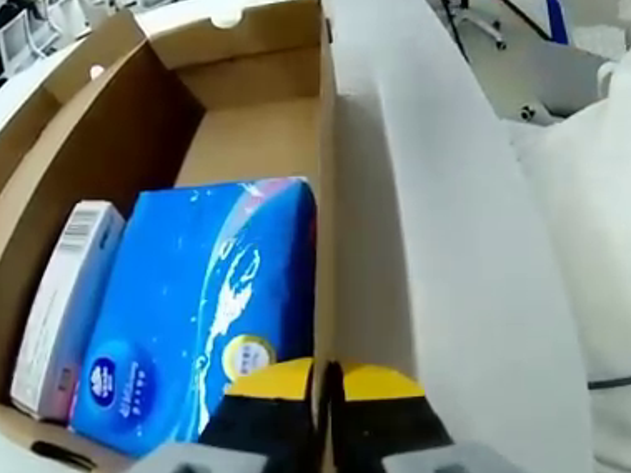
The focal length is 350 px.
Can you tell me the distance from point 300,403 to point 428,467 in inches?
1.43

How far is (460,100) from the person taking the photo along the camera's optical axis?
0.270 m

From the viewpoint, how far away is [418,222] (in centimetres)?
21.0

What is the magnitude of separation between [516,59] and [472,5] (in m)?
0.807

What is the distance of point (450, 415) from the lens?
0.479 feet

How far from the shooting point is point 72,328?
131 mm

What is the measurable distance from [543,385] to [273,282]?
147 millimetres

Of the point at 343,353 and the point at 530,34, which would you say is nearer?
the point at 343,353

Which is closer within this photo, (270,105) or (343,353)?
(343,353)

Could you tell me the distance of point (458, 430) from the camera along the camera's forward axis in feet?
0.462

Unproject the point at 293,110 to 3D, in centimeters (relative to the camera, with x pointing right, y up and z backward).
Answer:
(-1.8, 10.4, -27.9)

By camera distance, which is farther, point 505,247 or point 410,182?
point 410,182

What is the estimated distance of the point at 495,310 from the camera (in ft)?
0.561

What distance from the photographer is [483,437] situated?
0.136 meters

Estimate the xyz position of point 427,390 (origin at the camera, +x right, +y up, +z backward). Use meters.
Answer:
(0.054, -0.077, -0.155)

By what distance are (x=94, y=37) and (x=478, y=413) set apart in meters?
0.402

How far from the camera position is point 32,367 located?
112 mm

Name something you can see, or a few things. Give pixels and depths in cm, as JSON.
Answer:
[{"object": "shoe box", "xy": [117, 120], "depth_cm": 20.7}, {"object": "slim white carton", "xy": [67, 303], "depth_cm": 13.1}]
